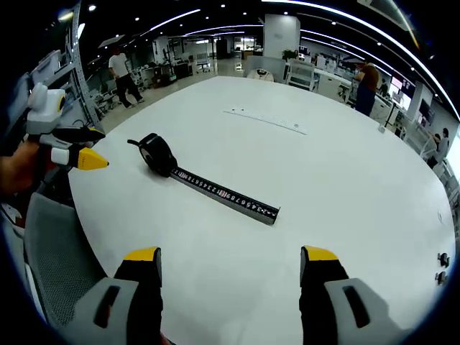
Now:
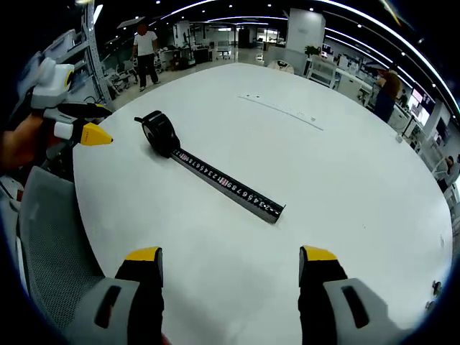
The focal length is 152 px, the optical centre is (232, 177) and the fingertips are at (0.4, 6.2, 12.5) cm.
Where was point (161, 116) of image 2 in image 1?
[158, 139]
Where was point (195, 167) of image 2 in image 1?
[195, 183]
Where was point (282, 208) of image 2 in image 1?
[278, 210]
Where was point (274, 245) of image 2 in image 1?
[274, 244]
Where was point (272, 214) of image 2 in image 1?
[270, 216]
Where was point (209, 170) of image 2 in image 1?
[208, 185]
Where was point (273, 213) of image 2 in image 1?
[271, 215]
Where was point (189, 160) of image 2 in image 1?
[188, 178]
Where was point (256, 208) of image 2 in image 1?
[254, 213]
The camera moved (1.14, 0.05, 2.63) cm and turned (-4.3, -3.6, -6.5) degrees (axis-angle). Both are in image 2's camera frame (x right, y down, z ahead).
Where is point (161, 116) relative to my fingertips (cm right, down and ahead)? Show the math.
Same point in image 1: (158, 139)
Lens distortion: too large to triangulate
Depth by eye ≈ 25.2 cm
Right of the camera ≈ -13.7 cm
Down from the camera ≈ -11.7 cm
Offset = (right, down, depth) − fingertips = (-13.7, -11.7, 25.2) − (0.4, 6.2, 12.5) = (-14.1, -17.9, 12.7) cm
Between the fingers? no
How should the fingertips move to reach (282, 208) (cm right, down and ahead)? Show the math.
Same point in image 1: (278, 210)
Lens distortion: small
Corrected for the turn = (278, 210) rotated by (4.3, 3.6, 6.5) degrees = (284, 204)
Shift in y = 204 − 208 = -4 px, too small to triangulate
Depth by eye ≈ 21.0 cm
Right of the camera ≈ 7.3 cm
Down from the camera ≈ 4.5 cm
Offset = (right, down, depth) − fingertips = (7.3, 4.5, 21.0) − (0.4, 6.2, 12.5) = (6.9, -1.7, 8.5) cm
Between the fingers? no
